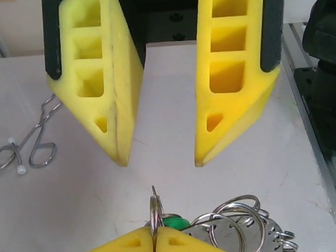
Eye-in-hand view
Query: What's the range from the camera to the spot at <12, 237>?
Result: Around 30.8 cm
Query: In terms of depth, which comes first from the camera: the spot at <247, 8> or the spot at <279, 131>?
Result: The spot at <247, 8>
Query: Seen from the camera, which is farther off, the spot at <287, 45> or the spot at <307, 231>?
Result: The spot at <287, 45>
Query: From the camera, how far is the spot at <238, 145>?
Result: Around 38.4 cm
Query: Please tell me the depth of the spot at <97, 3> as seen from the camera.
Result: Around 9.8 cm
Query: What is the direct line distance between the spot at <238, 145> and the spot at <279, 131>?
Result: Around 6.3 cm
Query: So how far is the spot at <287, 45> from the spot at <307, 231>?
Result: Around 40.8 cm
